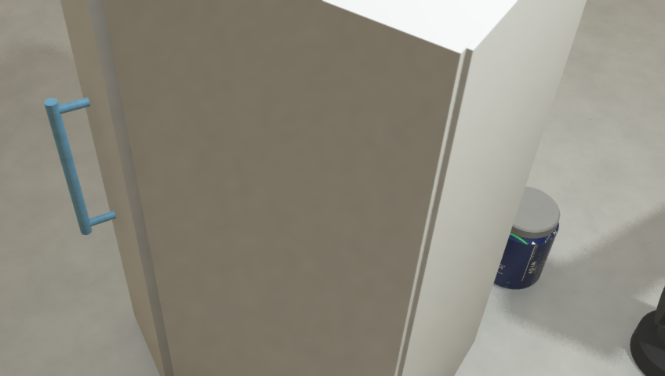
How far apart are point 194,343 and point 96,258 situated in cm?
31.1

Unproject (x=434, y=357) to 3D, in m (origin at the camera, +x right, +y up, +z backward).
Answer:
(0.091, -0.152, -0.676)

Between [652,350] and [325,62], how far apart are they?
0.656 meters

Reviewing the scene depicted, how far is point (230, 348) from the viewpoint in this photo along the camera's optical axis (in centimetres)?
68.9

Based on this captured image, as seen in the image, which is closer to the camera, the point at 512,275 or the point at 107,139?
the point at 107,139

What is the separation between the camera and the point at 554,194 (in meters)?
1.103

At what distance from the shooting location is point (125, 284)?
95.1 cm

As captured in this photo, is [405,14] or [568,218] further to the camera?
[568,218]

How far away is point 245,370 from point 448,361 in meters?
0.214

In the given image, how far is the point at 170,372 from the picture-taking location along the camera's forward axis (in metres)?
0.808

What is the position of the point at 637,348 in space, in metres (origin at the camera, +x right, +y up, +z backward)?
(0.362, -0.191, -0.893)

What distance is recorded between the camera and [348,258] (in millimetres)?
504

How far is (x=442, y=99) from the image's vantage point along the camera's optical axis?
379mm

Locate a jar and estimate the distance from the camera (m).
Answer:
(528, 240), 0.905 m

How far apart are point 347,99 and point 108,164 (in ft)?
1.058

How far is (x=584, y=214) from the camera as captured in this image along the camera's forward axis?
3.536 ft

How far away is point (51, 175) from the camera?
1080mm

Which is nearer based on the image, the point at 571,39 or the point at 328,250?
the point at 328,250
